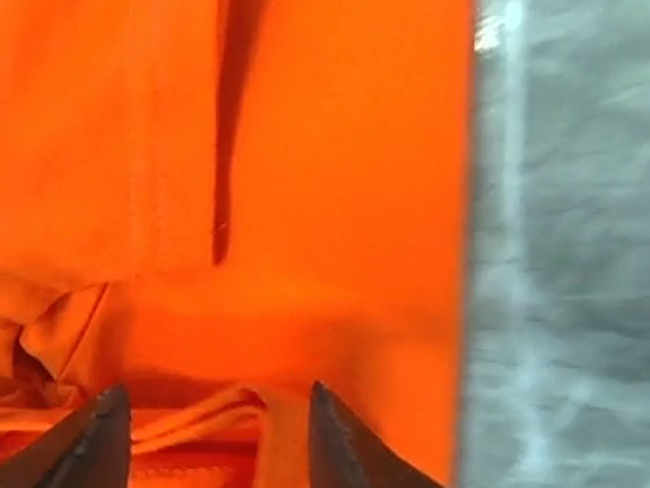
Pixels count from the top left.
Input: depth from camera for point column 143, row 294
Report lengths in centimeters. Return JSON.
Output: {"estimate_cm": 19.9}
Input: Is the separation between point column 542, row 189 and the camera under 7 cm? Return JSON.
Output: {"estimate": false}
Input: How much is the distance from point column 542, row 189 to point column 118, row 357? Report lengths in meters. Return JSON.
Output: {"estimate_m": 0.119}
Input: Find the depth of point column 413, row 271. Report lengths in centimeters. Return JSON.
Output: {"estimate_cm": 17.5}
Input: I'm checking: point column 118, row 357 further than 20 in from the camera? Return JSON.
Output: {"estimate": false}
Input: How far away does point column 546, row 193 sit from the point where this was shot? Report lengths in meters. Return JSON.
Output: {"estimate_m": 0.167}
